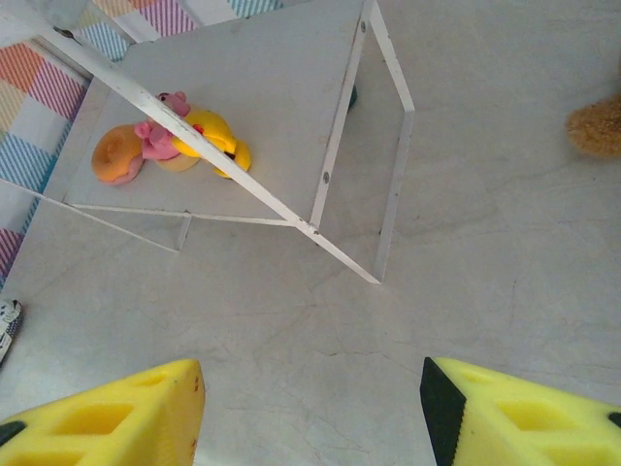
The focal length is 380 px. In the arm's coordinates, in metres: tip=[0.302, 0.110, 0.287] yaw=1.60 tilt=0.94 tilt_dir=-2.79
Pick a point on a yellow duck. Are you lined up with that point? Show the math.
Yellow duck: at (206, 121)
Going straight down, the gripper lands at: (441, 395)
Offset right in the picture ≈ -0.100 m
Offset up in the picture ≈ 0.164 m
Picture right, in the arm's axes = (cos(yaw), sin(yaw)) = (cos(1.60), sin(1.60)) = (-0.029, 1.000)
Picture up, in the arm's axes = (-sin(yaw), cos(yaw)) = (-1.000, -0.029)
Move = offset right * picture right + offset up * picture up = -0.100 * (-0.029, 1.000) + 0.164 * (-1.000, -0.029) = (-0.161, -0.105) m
Goal = tip + move = (0.302, 0.110) + (-0.161, -0.105) = (0.141, 0.005) m
Length of the move = sqrt((-0.161)^2 + (-0.105)^2) = 0.192 m
Lined up (within 0.02 m)? 0.192 >= 0.02, so no
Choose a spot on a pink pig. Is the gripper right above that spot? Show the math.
Pink pig: at (156, 138)
Going straight down, the gripper lands at: (441, 395)
Offset right in the picture ≈ -0.163 m
Offset up in the picture ≈ 0.183 m
Picture right, in the arm's axes = (cos(yaw), sin(yaw)) = (cos(1.60), sin(1.60)) = (-0.029, 1.000)
Picture up, in the arm's axes = (-sin(yaw), cos(yaw)) = (-1.000, -0.029)
Move = offset right * picture right + offset up * picture up = -0.163 * (-0.029, 1.000) + 0.183 * (-1.000, -0.029) = (-0.178, -0.168) m
Goal = tip + move = (0.302, 0.110) + (-0.178, -0.168) = (0.124, -0.058) m
Length of the move = sqrt((-0.178)^2 + (-0.168)^2) = 0.245 m
Lined up (within 0.02 m)? 0.245 >= 0.02, so no
